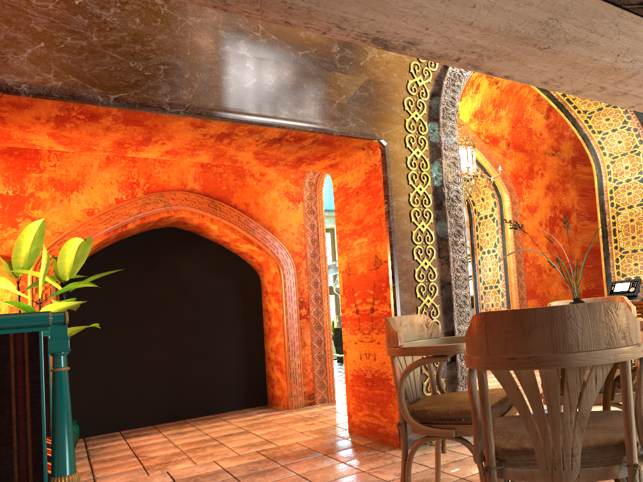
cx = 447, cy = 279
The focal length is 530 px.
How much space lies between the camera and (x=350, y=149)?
4901 millimetres

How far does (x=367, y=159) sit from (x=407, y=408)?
2830 mm

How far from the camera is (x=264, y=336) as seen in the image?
26.0 feet

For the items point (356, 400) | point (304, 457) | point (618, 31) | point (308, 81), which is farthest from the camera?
point (356, 400)

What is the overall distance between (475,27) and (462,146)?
5.68 m

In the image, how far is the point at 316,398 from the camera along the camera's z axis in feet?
24.5

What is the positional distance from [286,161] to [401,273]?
161 cm

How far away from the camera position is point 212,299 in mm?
7550

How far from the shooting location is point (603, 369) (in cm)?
186

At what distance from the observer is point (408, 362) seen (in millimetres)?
3281

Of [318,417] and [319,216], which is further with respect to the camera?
[319,216]

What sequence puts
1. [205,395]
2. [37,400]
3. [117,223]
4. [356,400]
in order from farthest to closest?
[205,395] > [117,223] > [356,400] > [37,400]

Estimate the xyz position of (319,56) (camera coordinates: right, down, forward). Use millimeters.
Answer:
(-1123, -1852, 4450)

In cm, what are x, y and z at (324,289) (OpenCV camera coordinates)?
(-179, 15, 762)

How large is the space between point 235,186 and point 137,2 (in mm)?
3531

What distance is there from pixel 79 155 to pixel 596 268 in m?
9.09

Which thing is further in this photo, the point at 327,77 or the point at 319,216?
the point at 319,216

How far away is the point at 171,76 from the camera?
12.4 ft

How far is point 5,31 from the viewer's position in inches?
128

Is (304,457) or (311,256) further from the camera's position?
(311,256)

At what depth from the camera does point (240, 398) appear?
7.65m

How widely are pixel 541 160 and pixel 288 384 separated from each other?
6.39 m

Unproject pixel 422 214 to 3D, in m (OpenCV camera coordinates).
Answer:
(-0.27, -0.60, 4.93)
